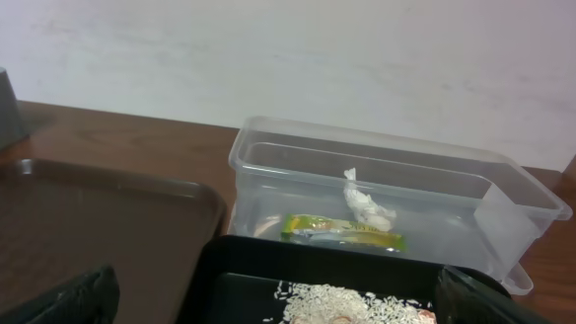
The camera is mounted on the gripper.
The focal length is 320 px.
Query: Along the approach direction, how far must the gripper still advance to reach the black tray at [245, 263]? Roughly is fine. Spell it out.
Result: seventeen centimetres
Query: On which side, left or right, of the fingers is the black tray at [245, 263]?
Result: left
